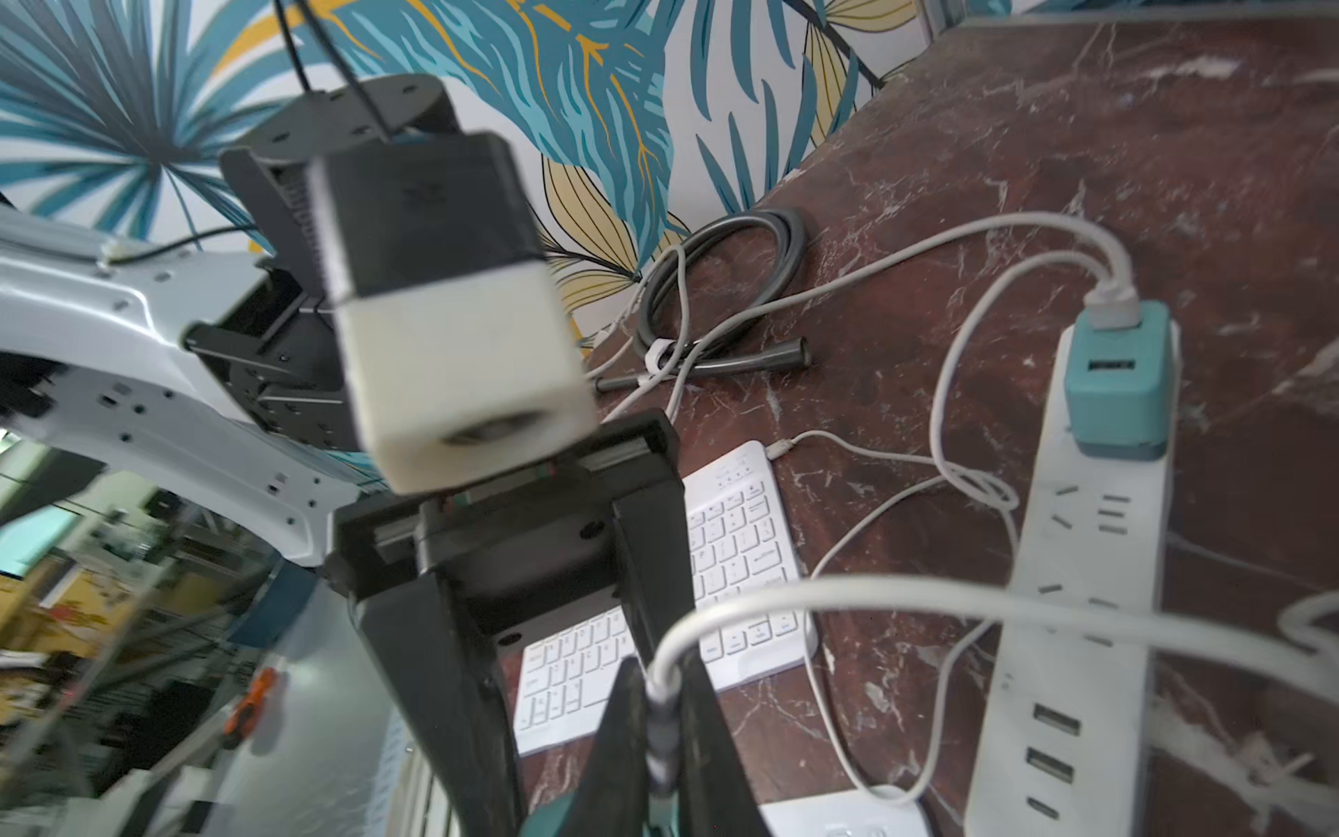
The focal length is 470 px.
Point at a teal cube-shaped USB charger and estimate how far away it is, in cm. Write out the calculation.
Pixel: (1118, 376)
Endpoints: (1119, 329), (1119, 457)
Apparent span = 457 - 329 = 128 px
Real span ≈ 4.9 cm
Distance = focal length × real span / apparent span = 470 × 4.9 / 128 = 18.0 cm
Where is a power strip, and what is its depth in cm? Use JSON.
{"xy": [1057, 777], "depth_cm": 15.9}
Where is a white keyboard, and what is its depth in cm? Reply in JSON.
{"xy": [741, 545], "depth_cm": 31.4}
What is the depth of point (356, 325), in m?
0.063
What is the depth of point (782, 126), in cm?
60.4
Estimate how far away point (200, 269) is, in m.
0.214
